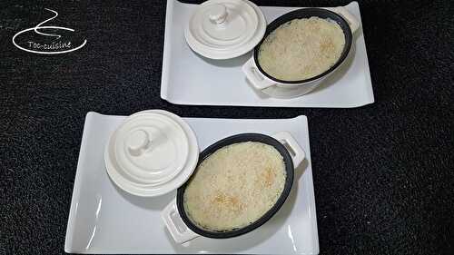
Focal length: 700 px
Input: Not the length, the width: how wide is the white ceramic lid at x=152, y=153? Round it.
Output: 0.10 metres
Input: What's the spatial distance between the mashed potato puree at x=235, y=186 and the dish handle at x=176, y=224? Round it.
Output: 0.07 metres
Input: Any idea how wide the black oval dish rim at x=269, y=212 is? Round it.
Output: 0.09 metres
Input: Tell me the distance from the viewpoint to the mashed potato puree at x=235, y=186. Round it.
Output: 0.70 metres
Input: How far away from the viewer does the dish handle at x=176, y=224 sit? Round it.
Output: 0.69 metres
